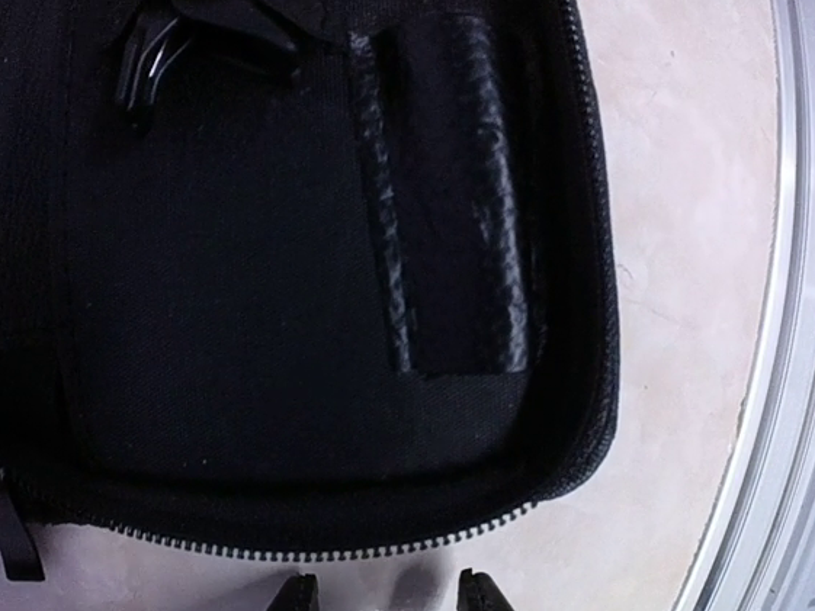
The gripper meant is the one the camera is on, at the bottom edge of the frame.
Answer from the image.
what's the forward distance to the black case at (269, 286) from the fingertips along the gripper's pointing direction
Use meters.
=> Still 0.013 meters.
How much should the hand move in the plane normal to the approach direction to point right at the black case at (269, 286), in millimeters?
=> The alignment correction needed for the black case at (269, 286) in the end effector's frame is 19 millimeters to the left and 60 millimeters up.
